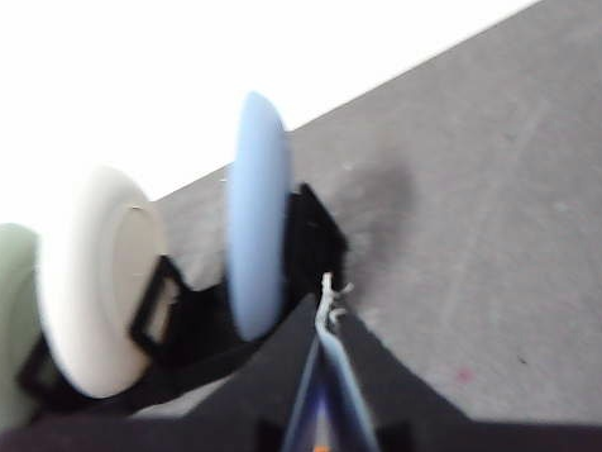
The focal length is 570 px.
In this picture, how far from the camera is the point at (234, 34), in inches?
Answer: 29.8 inches
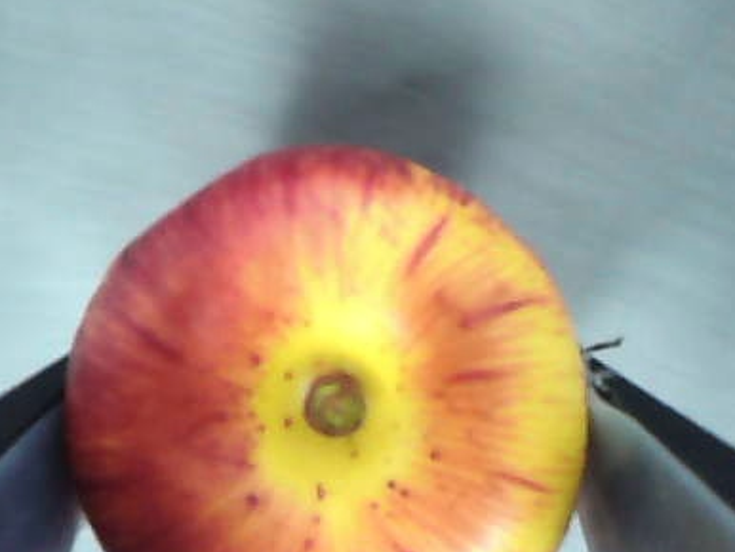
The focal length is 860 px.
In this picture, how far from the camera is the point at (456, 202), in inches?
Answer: 4.2 inches
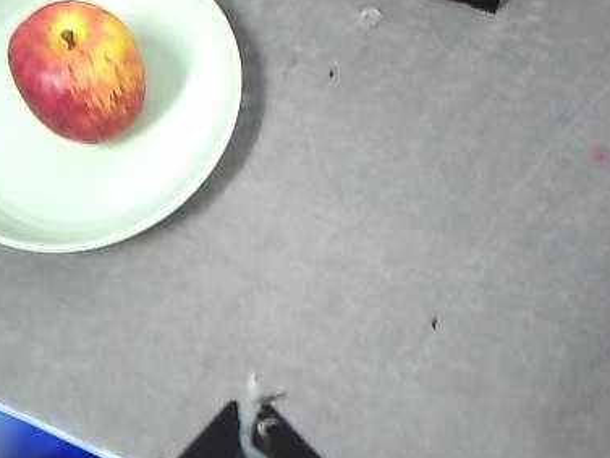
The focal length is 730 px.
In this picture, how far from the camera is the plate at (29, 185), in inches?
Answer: 16.9 inches
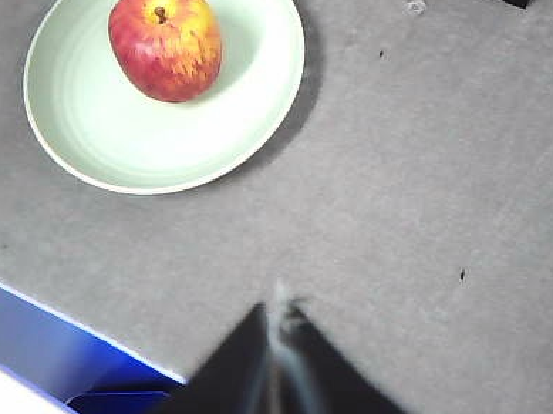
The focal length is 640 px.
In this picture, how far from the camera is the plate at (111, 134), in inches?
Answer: 17.7 inches
